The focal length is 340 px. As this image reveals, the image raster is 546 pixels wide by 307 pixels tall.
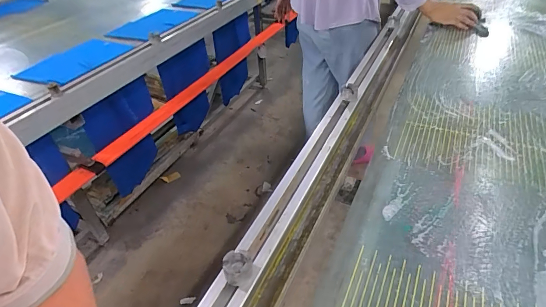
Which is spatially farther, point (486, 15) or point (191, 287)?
point (191, 287)

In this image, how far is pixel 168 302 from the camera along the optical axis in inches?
50.13

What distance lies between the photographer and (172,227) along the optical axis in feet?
4.94

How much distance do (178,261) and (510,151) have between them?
120.3 cm

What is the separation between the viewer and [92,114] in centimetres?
103.6

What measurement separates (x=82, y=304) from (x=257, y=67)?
6.276ft

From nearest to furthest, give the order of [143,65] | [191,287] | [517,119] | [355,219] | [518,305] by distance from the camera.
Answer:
[518,305] < [355,219] < [517,119] < [143,65] < [191,287]

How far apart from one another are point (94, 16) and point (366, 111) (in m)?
1.29

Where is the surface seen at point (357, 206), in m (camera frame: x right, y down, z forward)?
(0.147, 0.091, 0.595)

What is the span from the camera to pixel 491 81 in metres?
0.82

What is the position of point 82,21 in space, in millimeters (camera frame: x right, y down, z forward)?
(-782, -540, 1408)

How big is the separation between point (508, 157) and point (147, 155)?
1.12m

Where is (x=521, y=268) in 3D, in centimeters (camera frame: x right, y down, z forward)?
(33.5, 15.5, 46.3)

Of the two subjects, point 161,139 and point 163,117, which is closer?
point 163,117

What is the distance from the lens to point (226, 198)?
1663 millimetres

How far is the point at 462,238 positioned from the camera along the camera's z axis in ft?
1.67

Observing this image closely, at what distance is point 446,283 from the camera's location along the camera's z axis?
459 mm

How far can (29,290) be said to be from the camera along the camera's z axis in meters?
0.27

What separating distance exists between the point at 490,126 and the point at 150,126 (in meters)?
1.09

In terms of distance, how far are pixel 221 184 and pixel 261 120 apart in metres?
0.49

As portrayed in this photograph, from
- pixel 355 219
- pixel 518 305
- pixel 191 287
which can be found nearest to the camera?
pixel 518 305

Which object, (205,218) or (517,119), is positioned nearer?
(517,119)

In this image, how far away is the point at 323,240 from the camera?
137.6cm
